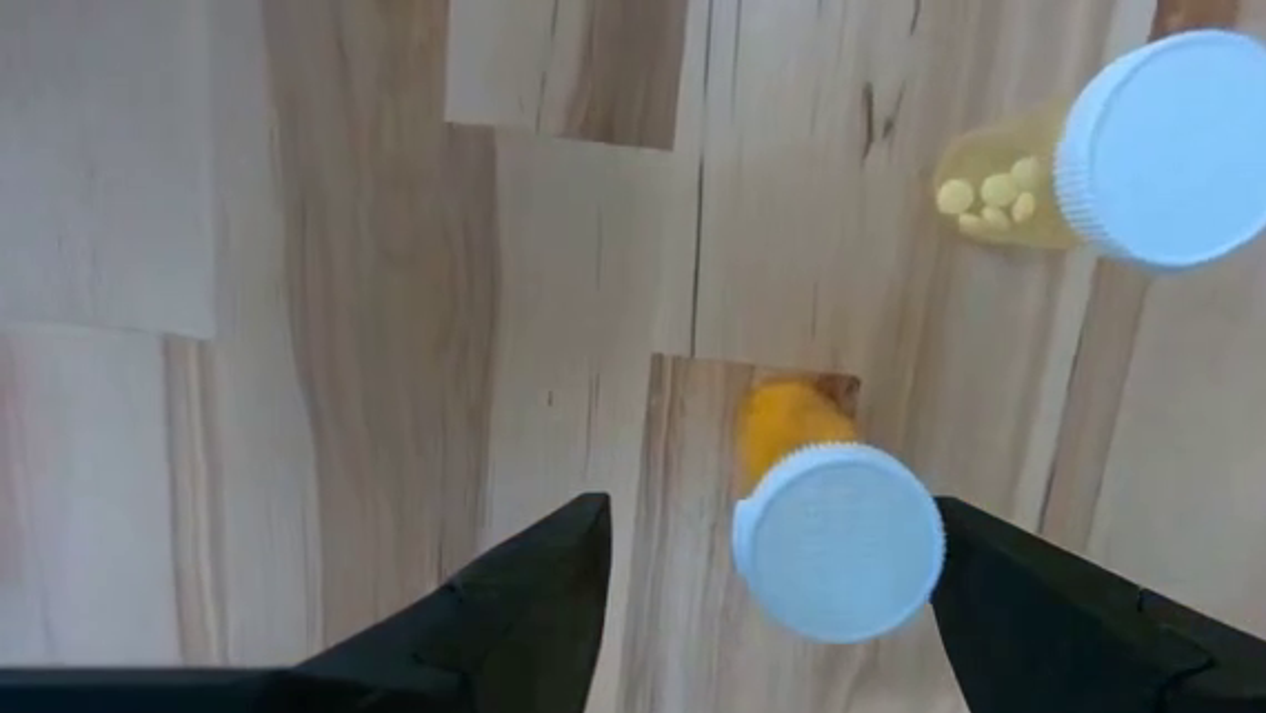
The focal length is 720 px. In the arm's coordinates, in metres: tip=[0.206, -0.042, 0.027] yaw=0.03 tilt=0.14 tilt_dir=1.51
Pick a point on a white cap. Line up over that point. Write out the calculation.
White cap: pixel (836, 529)
Where the gripper would land: (781, 531)
Error right in the image ≈ 0.005 m
Error up in the image ≈ 0.008 m
Image right, in the arm's axes = (cos(yaw), sin(yaw)) = (cos(0.03), sin(0.03)) = (1.000, 0.030)
Image up, in the arm's axes = (-sin(yaw), cos(yaw)) = (-0.030, 1.000)
Move = error right * image right + error up * image up = 0.005 * (1.000, 0.030) + 0.008 * (-0.030, 1.000) = (0.005, 0.008) m
Goal = tip + move = (0.206, -0.042) + (0.005, 0.008) = (0.211, -0.034) m
Length of the move = sqrt(0.005^2 + 0.008^2) = 0.009 m
Already lined up (within 0.02 m)? 0.009 < 0.02, so yes
